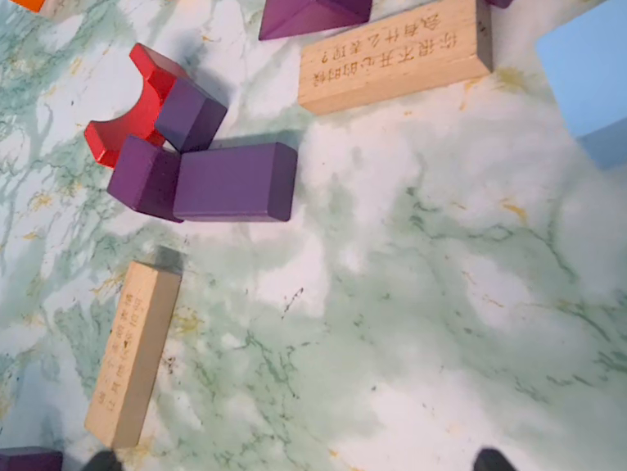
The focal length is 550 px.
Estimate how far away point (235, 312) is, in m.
0.23
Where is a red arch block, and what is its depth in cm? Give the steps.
Position in the image: (160, 70)
Edge pixels: (106, 166), (168, 60)
Size in the image = sqrt((168 - 106)^2 + (166 - 60)^2) = 123 px
Actual size ≈ 5.9 cm
Depth = focal length * actual size / size in the image = 550 * 5.9 / 123 = 26.4 cm
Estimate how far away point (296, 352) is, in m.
0.21
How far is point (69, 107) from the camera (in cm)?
36.9
